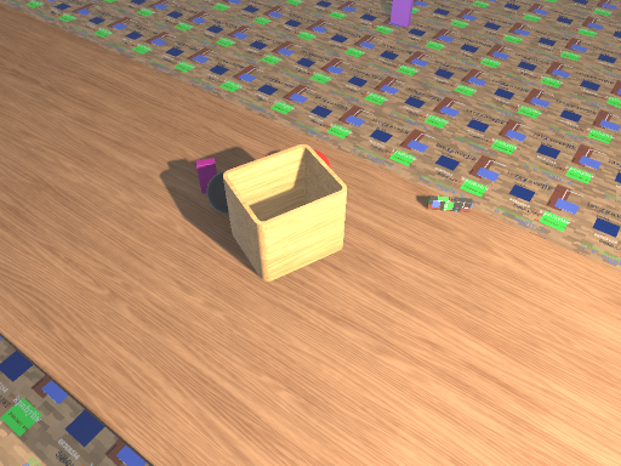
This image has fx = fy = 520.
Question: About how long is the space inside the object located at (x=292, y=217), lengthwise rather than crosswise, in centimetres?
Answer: 12.4

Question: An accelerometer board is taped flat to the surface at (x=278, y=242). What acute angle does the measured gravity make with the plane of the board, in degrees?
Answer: 0

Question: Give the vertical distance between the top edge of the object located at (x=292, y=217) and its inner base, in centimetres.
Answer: 10.9

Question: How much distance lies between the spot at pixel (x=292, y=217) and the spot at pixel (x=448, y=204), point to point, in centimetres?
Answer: 28.3

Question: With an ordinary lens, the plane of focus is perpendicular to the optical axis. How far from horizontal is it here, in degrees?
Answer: 43

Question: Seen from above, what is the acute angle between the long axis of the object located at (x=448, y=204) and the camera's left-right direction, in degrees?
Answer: 6

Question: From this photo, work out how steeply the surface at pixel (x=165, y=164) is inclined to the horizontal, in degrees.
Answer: 0

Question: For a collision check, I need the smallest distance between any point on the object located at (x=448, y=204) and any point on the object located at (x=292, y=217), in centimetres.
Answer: 15.5

